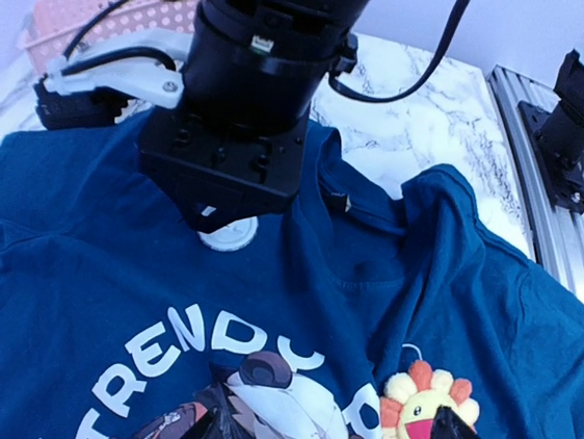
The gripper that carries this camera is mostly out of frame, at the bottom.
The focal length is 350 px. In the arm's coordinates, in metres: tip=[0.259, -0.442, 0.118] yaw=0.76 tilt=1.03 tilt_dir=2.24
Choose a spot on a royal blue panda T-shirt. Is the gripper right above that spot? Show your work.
Royal blue panda T-shirt: pixel (135, 325)
Where the gripper would land: (307, 436)
Error right in the image ≈ -0.104 m
Error up in the image ≈ 0.055 m
Image right, in the arm's axes = (cos(yaw), sin(yaw)) = (cos(0.76), sin(0.76)) = (0.725, 0.689)
Image up, in the arm's axes = (-sin(yaw), cos(yaw)) = (-0.689, 0.725)
Move = error right × image right + error up × image up = -0.104 × (0.725, 0.689) + 0.055 × (-0.689, 0.725) = (-0.113, -0.032) m
New position = tip + move = (0.259, -0.442) + (-0.113, -0.032) = (0.146, -0.474) m
Distance to move = √((-0.113)² + (-0.032)²) = 0.117 m
Lined up (within 0.02 m)? 0.117 ≥ 0.02, so no
